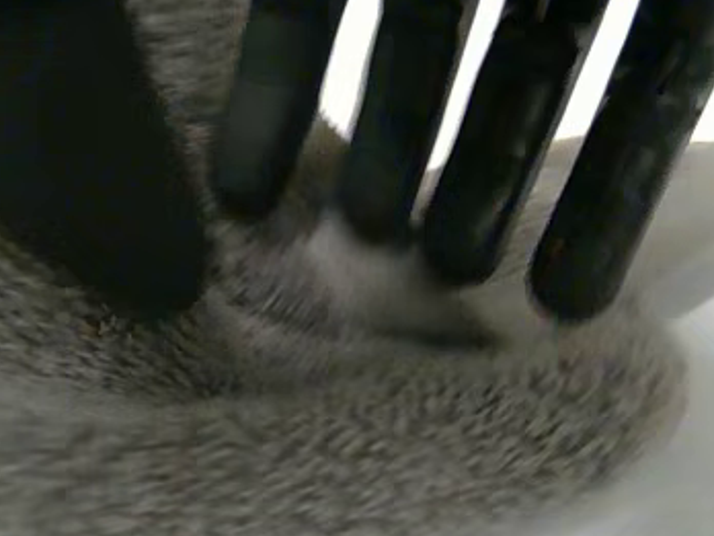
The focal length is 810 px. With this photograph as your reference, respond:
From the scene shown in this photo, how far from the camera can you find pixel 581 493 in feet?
0.422

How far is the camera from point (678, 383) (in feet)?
0.498

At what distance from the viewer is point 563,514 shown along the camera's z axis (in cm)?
12.5

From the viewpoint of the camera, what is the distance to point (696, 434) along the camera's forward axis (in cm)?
14.0

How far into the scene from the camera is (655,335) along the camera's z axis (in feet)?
0.540

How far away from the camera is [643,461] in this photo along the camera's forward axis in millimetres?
135
